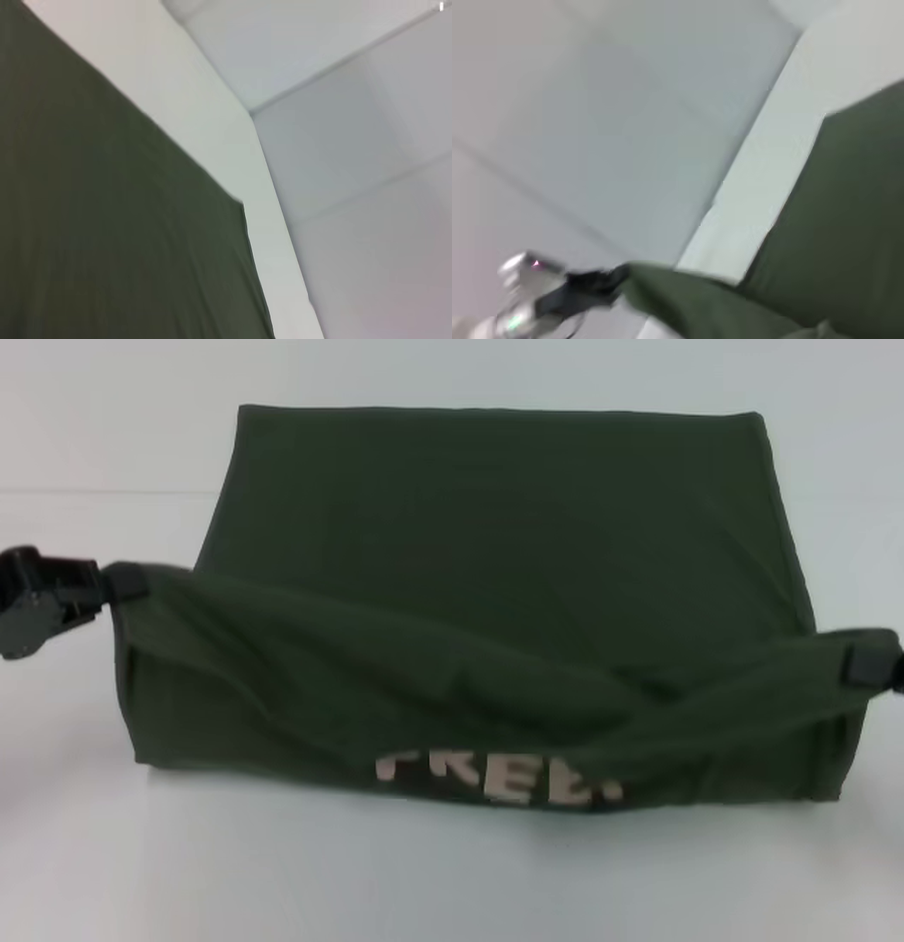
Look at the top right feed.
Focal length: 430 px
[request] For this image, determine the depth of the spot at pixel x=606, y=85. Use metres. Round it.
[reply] 1.01 metres
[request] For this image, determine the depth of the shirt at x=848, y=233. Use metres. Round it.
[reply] 0.53 metres
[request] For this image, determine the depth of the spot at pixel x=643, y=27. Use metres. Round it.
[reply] 1.07 metres
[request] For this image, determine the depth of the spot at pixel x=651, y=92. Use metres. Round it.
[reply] 1.05 metres
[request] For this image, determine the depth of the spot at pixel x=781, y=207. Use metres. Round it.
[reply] 0.72 metres
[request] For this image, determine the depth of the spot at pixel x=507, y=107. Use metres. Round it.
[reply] 0.91 metres
